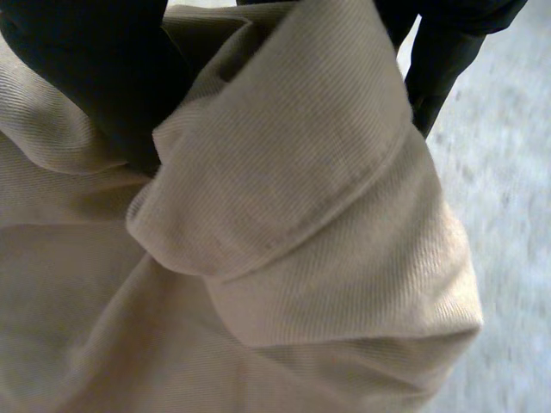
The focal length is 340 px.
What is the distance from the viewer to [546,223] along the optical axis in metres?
0.55

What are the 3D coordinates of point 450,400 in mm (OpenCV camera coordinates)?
(221, 245, 417)

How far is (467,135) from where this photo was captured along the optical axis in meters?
0.61

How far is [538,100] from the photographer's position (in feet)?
2.25

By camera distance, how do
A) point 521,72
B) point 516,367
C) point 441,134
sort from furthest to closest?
1. point 521,72
2. point 441,134
3. point 516,367

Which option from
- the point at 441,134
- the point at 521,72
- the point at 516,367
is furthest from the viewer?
the point at 521,72

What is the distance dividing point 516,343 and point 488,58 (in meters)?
0.59

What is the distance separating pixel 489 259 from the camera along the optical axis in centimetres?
50.6

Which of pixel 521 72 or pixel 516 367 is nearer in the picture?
pixel 516 367

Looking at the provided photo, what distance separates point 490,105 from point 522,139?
8.9cm

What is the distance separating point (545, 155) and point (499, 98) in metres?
0.14

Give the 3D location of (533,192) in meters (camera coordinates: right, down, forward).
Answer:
(0.444, -0.019, 0.571)

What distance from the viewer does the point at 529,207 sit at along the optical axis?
556 mm

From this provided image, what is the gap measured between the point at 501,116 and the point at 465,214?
253 mm

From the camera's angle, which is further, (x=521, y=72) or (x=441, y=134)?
(x=521, y=72)

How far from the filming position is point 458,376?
1.412 feet

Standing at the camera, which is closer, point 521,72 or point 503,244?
point 503,244

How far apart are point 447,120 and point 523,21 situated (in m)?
0.43

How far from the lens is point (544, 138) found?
2.085ft

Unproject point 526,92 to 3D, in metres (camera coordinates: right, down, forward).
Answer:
(0.522, -0.229, 0.691)

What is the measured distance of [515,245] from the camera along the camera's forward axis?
1.709 ft

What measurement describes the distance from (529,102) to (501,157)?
0.593ft

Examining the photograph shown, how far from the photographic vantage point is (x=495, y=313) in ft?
1.55
